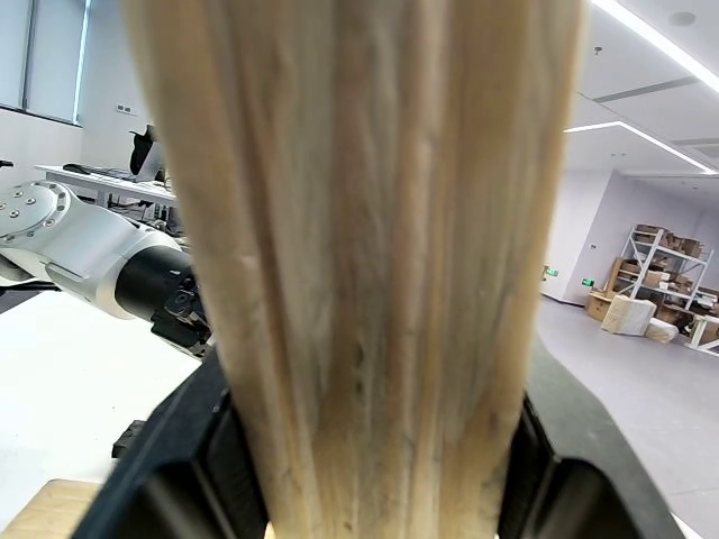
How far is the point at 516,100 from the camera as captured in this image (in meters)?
0.039

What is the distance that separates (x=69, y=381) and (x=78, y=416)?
63 mm

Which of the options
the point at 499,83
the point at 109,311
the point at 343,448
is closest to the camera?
the point at 499,83

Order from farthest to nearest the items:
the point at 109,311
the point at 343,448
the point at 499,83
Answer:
the point at 109,311, the point at 343,448, the point at 499,83

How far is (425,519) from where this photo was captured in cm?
6.4

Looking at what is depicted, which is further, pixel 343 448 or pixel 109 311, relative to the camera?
pixel 109 311

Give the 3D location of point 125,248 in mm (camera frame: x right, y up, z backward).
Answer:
(-154, 23, -213)

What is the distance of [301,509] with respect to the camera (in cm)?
6.4

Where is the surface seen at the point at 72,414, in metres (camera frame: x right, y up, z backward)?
(-0.268, -0.115, -0.304)

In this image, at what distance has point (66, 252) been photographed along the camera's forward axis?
21.4 centimetres

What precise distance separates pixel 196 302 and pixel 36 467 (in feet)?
0.642

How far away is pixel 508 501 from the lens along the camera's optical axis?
0.060 meters

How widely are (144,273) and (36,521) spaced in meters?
0.167

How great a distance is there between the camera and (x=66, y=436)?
27.9 centimetres

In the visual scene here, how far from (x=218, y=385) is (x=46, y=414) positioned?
0.362 meters

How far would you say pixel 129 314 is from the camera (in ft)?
0.723

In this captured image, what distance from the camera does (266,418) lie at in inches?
2.25

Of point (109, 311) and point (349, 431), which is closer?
point (349, 431)

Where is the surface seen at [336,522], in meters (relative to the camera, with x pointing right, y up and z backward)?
(-0.007, -0.045, -0.065)

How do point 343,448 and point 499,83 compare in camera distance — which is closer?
point 499,83

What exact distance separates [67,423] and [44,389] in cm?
6.5

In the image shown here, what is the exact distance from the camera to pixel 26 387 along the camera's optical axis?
32.1 cm

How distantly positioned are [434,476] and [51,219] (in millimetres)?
289
